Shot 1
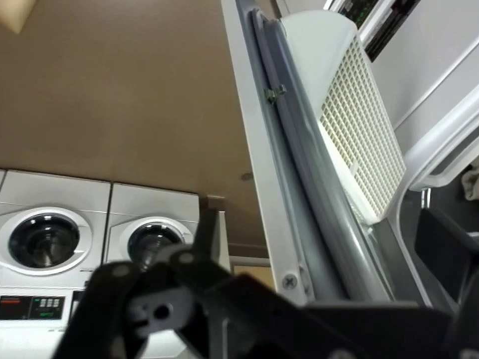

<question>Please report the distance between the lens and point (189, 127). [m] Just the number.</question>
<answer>2.57</answer>
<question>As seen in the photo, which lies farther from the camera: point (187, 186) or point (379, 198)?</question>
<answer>point (187, 186)</answer>
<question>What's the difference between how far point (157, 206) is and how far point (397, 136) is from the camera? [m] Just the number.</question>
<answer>2.23</answer>
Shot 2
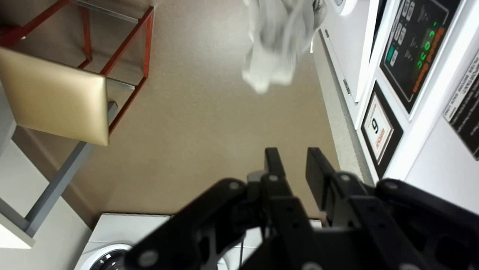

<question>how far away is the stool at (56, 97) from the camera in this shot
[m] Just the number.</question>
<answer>0.98</answer>
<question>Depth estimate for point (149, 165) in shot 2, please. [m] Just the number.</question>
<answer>2.19</answer>
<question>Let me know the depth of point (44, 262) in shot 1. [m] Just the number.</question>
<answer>2.44</answer>
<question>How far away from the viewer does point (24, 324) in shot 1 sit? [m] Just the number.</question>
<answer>2.16</answer>
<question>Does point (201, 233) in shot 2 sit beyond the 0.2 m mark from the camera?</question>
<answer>no</answer>
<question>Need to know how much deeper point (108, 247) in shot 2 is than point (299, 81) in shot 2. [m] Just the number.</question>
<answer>0.81</answer>
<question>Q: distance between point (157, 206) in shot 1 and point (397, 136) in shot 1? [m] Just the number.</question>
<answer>2.46</answer>
